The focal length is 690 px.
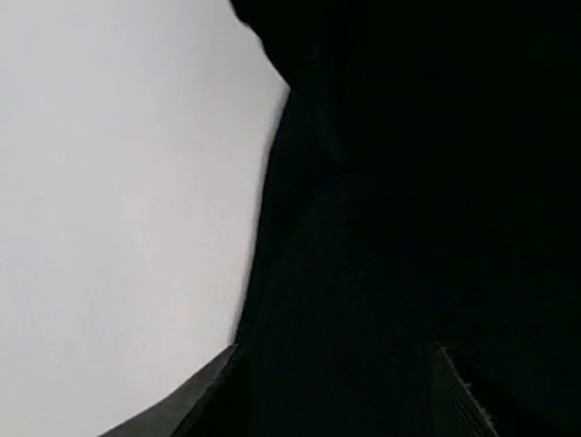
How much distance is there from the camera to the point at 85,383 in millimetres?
311

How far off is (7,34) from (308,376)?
6.96 inches

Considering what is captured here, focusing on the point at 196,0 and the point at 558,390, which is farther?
the point at 196,0

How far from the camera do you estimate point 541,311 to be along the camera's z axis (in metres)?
0.213

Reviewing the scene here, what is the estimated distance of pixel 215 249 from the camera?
10.53 inches

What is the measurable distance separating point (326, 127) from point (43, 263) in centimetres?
14.9

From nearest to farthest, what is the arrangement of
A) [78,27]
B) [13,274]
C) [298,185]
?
1. [298,185]
2. [78,27]
3. [13,274]

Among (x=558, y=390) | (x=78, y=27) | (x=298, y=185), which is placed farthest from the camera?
(x=78, y=27)

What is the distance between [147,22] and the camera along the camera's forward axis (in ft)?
0.845

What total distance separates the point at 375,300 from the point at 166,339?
0.323ft

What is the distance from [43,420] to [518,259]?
0.236 metres

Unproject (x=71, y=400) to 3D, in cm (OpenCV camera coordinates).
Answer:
(-10.0, 8.4, 31.8)

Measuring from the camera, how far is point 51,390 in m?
0.321

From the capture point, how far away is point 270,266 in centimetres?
24.9

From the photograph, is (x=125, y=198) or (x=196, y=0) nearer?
(x=196, y=0)

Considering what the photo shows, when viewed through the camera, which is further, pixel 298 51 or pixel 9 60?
pixel 9 60

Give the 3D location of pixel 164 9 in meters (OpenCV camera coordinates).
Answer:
(-0.044, -0.073, 0.254)

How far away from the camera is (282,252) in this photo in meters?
0.246

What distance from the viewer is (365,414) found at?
24.5 cm

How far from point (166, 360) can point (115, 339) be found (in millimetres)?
26

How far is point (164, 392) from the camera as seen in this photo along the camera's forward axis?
11.59 inches

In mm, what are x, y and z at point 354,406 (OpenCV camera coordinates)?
(24, 69, 246)

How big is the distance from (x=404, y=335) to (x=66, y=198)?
151 millimetres
